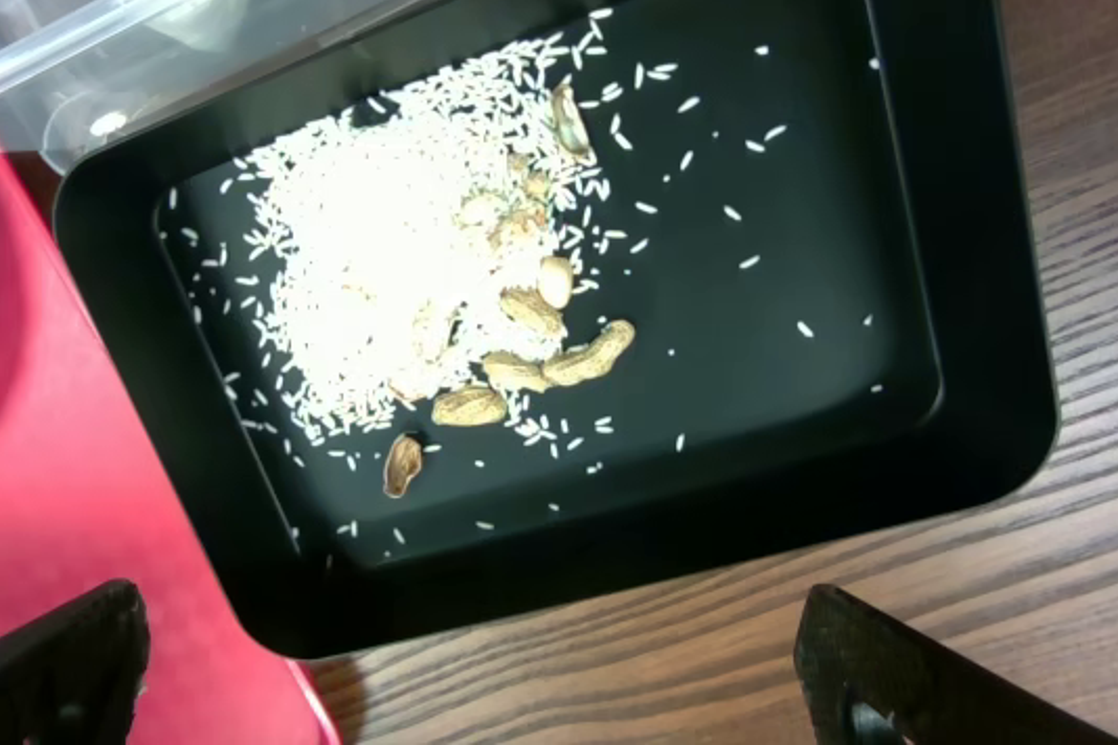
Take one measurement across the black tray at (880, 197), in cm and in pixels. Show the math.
Physical span ≈ 27.1 cm
Opposite edges: (129, 388), (1021, 177)
Span in the image = √((1021 − 129)² + (388 − 177)²) = 917 px
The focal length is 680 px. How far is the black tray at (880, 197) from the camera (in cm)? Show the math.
Depth = focal length × physical span / span in the image = 680 × 27.1 / 917 = 20.1 cm
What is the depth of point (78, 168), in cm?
20.3
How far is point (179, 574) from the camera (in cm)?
28.6
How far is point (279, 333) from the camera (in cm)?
25.1
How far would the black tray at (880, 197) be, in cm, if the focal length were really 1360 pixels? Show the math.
Depth = focal length × physical span / span in the image = 1360 × 27.1 / 917 = 40.2 cm
